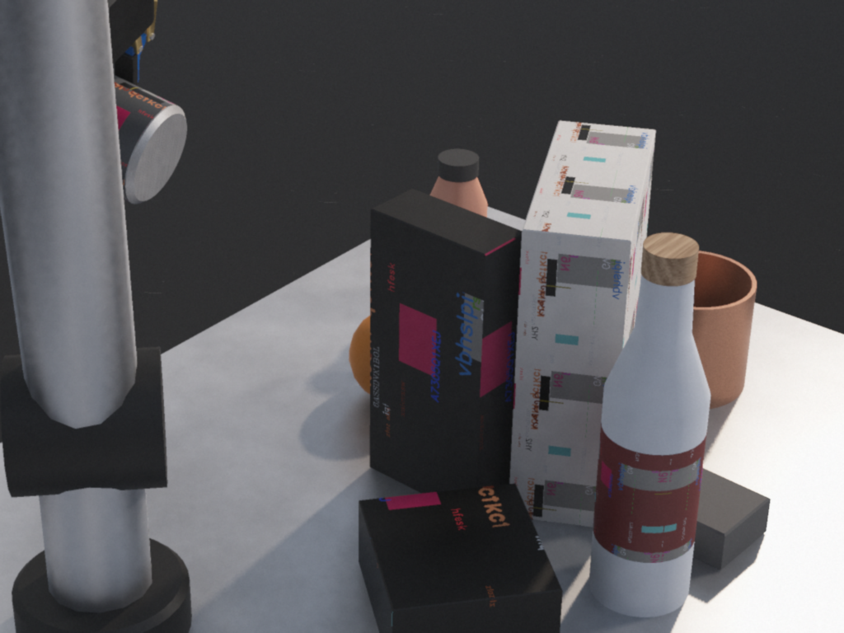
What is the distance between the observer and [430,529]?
42.12 inches

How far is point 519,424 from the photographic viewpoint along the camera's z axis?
112.6cm

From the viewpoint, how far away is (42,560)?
3.473ft

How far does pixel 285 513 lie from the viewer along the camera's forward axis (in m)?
1.16

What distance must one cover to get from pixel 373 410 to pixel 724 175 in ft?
6.55

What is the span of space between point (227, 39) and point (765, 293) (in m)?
1.33

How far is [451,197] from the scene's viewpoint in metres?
1.33

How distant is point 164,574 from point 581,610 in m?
0.24

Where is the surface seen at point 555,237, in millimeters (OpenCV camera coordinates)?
(77, -45, 1058)

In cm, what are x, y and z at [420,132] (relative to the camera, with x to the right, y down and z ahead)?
(-0.2, -32.3, 321.3)

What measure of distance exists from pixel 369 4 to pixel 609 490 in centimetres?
282.0

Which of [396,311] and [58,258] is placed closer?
[58,258]

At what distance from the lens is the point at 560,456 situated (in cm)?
113.1

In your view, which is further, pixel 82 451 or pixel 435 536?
pixel 435 536

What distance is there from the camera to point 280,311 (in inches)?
54.52

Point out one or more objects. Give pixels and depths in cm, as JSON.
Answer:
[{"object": "box", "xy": [457, 564], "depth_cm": 104.2}]

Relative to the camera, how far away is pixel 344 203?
116.79 inches
